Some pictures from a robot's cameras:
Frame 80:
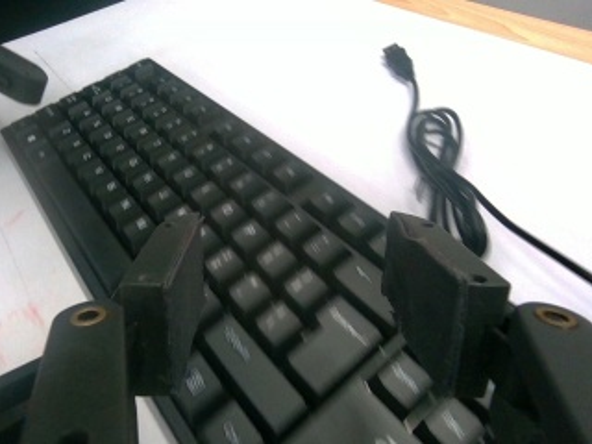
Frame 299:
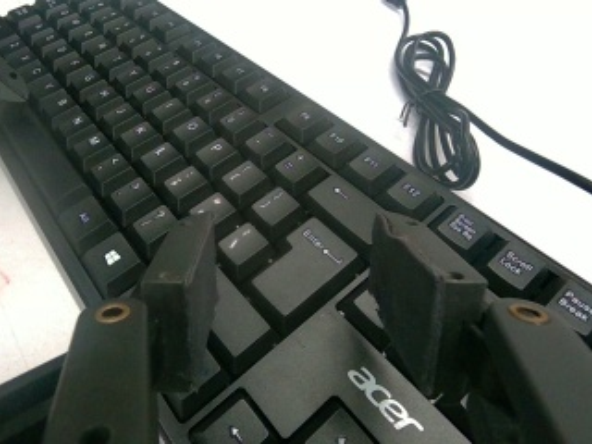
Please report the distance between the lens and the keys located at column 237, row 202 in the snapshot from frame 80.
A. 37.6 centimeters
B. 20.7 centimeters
B. 20.7 centimeters

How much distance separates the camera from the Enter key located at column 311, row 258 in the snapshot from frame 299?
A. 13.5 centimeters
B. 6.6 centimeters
A. 13.5 centimeters

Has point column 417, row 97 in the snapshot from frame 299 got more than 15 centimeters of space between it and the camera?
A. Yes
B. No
A. Yes

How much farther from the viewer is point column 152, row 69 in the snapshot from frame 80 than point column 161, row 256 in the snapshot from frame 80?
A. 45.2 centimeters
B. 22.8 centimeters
B. 22.8 centimeters

